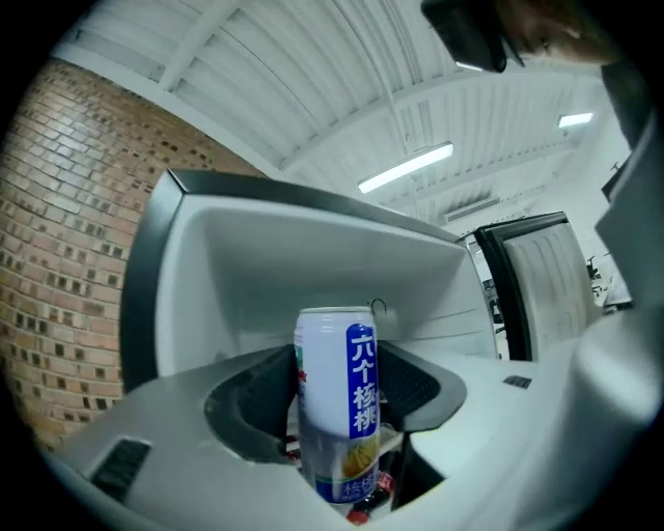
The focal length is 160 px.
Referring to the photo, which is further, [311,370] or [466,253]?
[466,253]

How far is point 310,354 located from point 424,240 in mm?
186

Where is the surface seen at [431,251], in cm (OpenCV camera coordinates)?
(14.9, -2.0, 21.7)

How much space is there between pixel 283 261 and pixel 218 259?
66 millimetres

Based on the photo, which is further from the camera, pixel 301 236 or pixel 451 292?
pixel 451 292

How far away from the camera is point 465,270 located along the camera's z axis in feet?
0.800

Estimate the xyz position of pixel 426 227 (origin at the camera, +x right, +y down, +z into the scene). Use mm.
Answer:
(127, -51, 193)

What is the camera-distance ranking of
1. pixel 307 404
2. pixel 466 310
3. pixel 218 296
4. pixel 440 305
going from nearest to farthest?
1. pixel 307 404
2. pixel 218 296
3. pixel 466 310
4. pixel 440 305

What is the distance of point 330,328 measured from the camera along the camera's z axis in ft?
0.247

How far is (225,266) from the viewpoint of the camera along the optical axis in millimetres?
135

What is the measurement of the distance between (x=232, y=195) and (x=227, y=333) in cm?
15.2

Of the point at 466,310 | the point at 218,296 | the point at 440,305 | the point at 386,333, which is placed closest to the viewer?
the point at 218,296

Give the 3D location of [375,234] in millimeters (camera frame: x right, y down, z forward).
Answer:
(40, -29, 149)

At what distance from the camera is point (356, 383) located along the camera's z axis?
0.068 m

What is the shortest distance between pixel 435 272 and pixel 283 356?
32.6 centimetres

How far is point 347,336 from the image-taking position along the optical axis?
0.242ft

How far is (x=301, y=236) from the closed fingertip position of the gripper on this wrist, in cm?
8.7

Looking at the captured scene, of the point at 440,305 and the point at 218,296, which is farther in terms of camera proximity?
the point at 440,305

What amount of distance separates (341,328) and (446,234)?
25.1 cm

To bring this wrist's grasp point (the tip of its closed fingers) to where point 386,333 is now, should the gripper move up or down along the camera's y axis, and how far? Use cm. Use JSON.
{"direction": "down", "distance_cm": 11.8}

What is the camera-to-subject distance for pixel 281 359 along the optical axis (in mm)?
72

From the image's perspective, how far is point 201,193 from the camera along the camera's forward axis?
7.5 centimetres

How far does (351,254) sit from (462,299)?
245mm

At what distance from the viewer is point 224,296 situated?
15.1cm

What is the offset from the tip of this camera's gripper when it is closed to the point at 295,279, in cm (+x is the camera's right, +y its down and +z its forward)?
(-6.4, -3.2, 11.1)

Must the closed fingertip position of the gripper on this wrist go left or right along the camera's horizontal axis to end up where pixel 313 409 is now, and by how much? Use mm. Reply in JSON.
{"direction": "left", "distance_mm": 19}

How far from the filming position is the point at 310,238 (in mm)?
134
